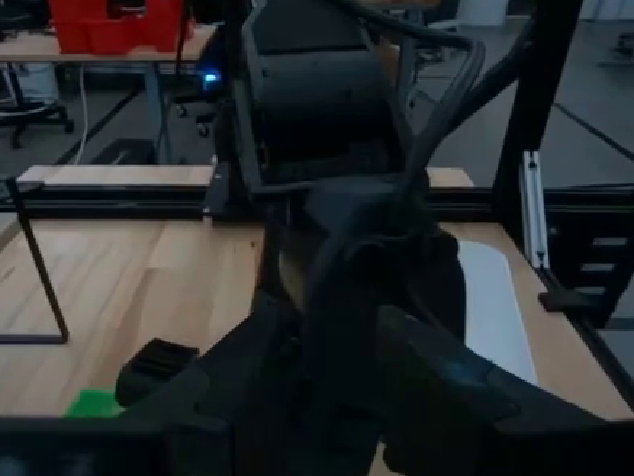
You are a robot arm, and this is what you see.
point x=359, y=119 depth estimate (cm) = 21.8
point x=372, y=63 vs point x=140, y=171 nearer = point x=372, y=63
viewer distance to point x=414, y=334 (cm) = 9.0
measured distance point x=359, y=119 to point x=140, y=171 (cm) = 65.2
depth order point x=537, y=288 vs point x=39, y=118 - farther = point x=39, y=118
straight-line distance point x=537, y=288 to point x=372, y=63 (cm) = 43.6
